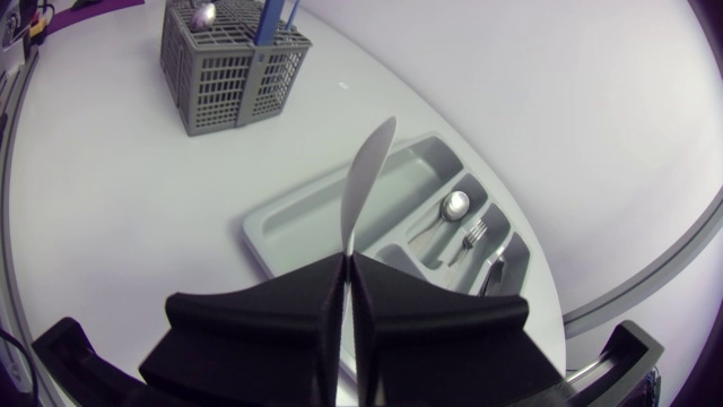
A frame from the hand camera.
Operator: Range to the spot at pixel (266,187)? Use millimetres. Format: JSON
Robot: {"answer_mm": 275}
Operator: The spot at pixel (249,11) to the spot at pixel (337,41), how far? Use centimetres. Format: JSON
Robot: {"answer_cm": 45.3}
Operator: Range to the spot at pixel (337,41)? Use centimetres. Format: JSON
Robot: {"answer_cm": 66.4}
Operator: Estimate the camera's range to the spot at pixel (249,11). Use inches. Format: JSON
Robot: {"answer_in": 10.5}
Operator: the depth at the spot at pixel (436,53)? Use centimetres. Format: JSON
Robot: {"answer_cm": 60.1}
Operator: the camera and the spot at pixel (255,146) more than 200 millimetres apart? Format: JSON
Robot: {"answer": true}
